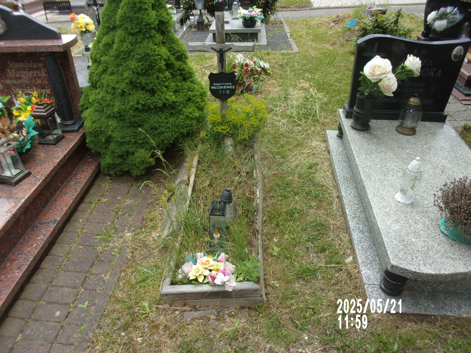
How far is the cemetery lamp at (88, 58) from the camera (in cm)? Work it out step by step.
Edge pixels: (87, 45), (88, 68)
Real size ≈ 29.3 cm
Size in pixels = sqrt((88 - 87)^2 + (68 - 45)^2) = 23 px
Focal length ≈ 380 px
Distance from the camera = focal length * real size / size in pixels = 380 * 29.3 / 23 = 484.1 cm
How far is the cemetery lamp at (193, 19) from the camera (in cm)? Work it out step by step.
Edge pixels: (191, 11), (193, 28)
Real size ≈ 37.8 cm
Size in pixels = sqrt((193 - 191)^2 + (28 - 11)^2) = 17 px
Distance from the camera = focal length * real size / size in pixels = 380 * 37.8 / 17 = 844.9 cm
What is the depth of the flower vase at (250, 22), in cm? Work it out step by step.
Edge pixels: (241, 23), (256, 23)
Real size ≈ 27.9 cm
Size in pixels = 256 - 241 = 15 px
Distance from the camera = focal length * real size / size in pixels = 380 * 27.9 / 15 = 706.8 cm
